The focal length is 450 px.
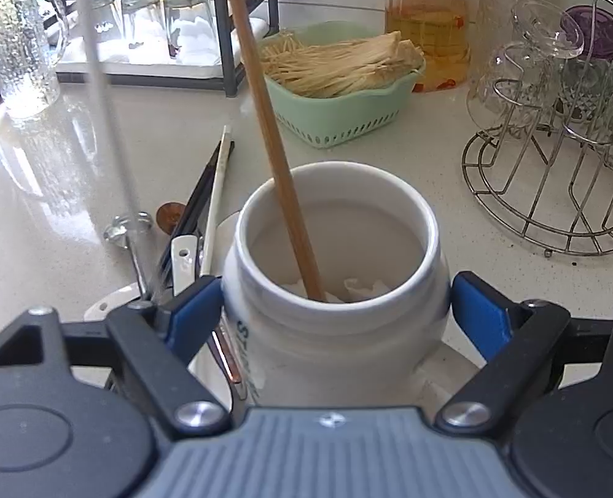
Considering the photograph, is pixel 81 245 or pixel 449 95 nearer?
pixel 81 245

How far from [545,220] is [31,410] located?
34.3 cm

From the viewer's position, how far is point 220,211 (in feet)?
1.091

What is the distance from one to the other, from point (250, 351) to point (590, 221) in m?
0.301

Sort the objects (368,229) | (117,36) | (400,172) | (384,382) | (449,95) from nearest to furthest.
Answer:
1. (384,382)
2. (368,229)
3. (400,172)
4. (449,95)
5. (117,36)

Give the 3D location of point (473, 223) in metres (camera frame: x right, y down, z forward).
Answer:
(0.123, -0.016, 0.318)

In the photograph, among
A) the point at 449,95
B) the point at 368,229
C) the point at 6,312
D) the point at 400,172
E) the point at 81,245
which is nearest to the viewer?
the point at 368,229

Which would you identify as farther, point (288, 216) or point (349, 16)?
point (349, 16)

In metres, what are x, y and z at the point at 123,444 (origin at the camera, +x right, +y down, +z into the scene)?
(-0.024, 0.027, 0.053)

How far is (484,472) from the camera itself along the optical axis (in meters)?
0.049

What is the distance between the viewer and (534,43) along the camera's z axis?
282 millimetres

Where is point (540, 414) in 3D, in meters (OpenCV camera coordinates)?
(0.032, 0.025, 0.056)

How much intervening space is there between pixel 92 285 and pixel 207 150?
0.528 ft

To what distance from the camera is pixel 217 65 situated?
44.5 cm

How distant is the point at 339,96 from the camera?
1.127 feet

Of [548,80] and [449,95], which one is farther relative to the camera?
[449,95]

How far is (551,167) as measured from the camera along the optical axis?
34.9 centimetres

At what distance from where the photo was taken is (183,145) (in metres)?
0.394

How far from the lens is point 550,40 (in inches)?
10.53

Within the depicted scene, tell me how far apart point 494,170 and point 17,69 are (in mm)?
510

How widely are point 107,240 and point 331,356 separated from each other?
0.843 ft

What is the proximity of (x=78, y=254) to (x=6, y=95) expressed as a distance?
0.926 ft

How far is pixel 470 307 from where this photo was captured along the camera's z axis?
11.6 cm
